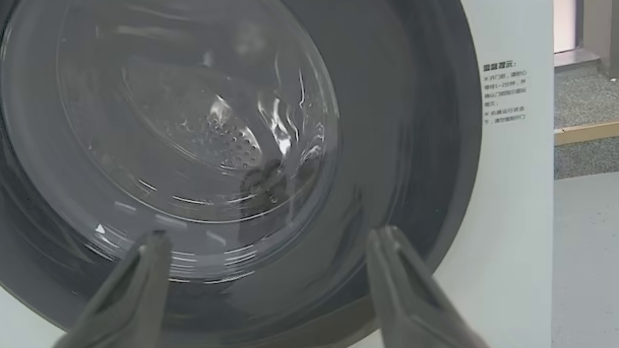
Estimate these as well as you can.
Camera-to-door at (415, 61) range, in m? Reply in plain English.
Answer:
Estimated at 0.340 m.
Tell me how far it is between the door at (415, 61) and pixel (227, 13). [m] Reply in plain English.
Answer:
Roughly 0.154 m.
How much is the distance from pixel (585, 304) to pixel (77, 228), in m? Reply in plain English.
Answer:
Looks like 0.734 m.
